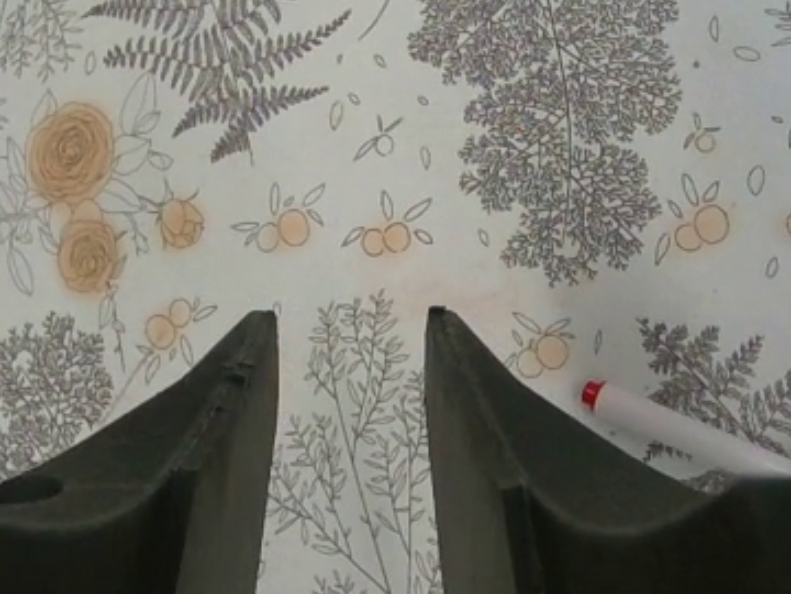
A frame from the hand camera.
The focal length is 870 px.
How far is the slim white pen near [618, 408] in front of your fingers, counting only the gripper's forward direction?
Answer:
37 millimeters
By how much, and which way, is the slim white pen near [618, 408] off to the side of the gripper?
Answer:
75 millimeters to the right
